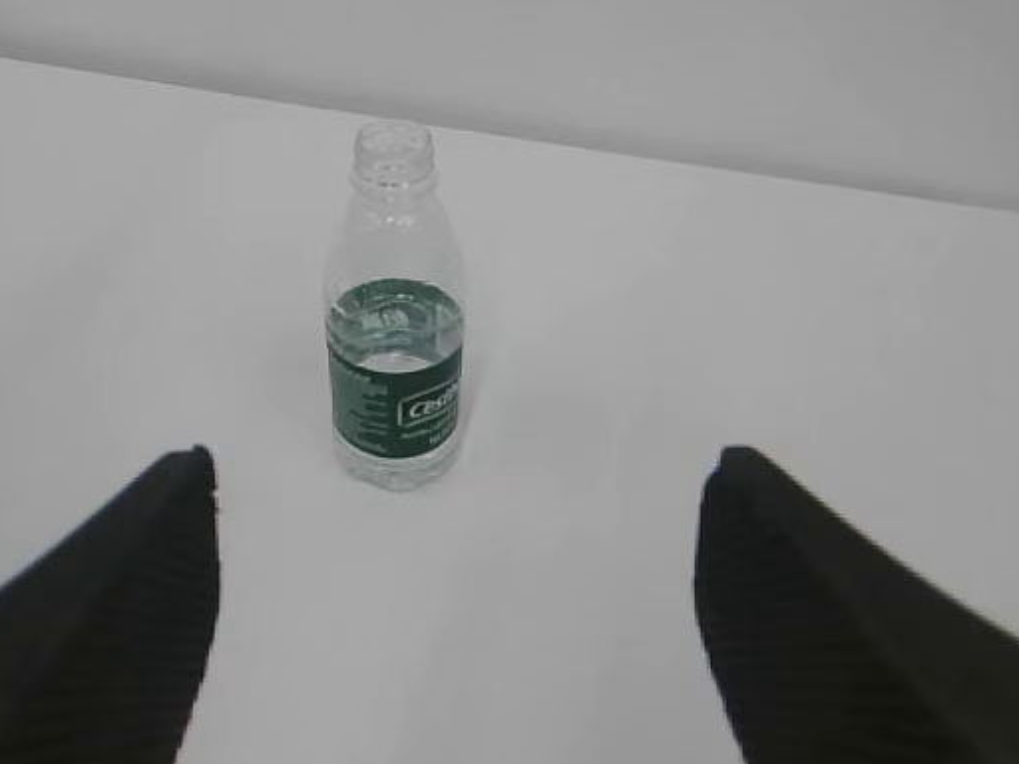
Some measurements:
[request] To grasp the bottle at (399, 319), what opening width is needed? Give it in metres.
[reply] ~0.06 metres.
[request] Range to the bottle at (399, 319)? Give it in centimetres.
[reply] ~39 centimetres.
